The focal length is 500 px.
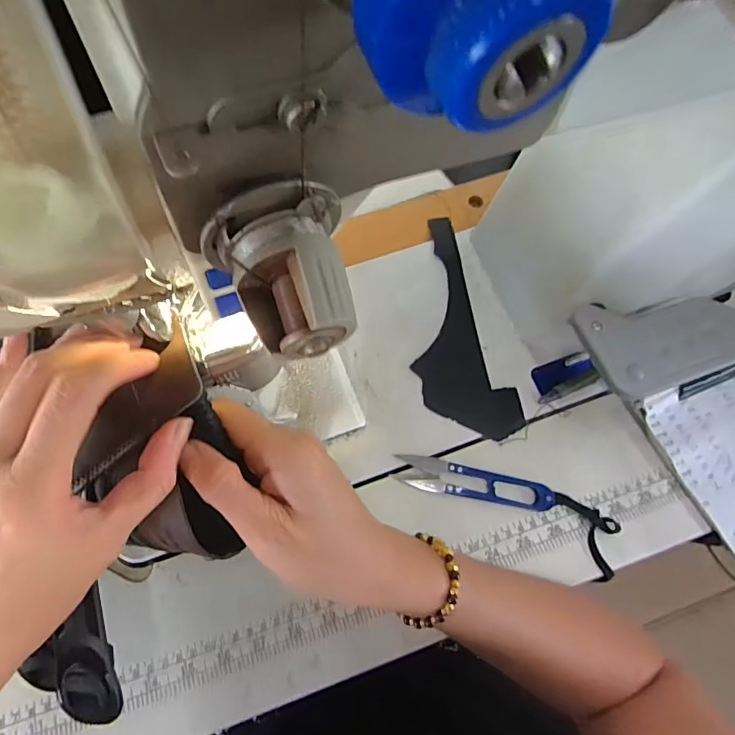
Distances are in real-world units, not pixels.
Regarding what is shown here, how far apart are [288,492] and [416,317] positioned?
0.267m

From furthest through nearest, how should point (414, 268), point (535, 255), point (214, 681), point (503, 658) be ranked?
point (414, 268), point (535, 255), point (214, 681), point (503, 658)

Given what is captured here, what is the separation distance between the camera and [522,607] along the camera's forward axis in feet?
0.993

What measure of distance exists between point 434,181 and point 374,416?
0.283 m

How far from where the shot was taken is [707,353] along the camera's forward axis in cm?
34.8

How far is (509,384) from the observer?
0.440 m

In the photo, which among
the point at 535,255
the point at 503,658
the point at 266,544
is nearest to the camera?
the point at 266,544

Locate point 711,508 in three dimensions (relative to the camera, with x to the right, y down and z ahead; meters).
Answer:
(0.256, 0.107, 0.410)

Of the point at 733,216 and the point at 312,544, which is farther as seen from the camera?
the point at 733,216

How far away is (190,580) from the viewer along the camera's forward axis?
35.4cm

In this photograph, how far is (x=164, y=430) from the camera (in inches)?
8.01

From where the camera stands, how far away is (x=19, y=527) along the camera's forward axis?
153mm

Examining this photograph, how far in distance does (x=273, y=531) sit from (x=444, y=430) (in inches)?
9.14

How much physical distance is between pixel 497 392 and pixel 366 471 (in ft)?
0.427

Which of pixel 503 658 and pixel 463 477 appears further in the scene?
pixel 463 477

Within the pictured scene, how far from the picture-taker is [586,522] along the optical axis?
0.397 metres

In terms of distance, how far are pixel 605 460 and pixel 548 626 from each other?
0.175 m

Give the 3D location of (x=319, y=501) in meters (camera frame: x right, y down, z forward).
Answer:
(-0.022, 0.059, 0.216)

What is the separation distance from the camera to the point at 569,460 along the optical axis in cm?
42.1

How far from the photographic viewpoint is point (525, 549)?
1.274 ft

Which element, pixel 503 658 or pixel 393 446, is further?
pixel 393 446

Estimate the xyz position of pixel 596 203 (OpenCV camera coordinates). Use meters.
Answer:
(0.133, -0.097, 0.314)

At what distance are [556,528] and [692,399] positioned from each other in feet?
0.525
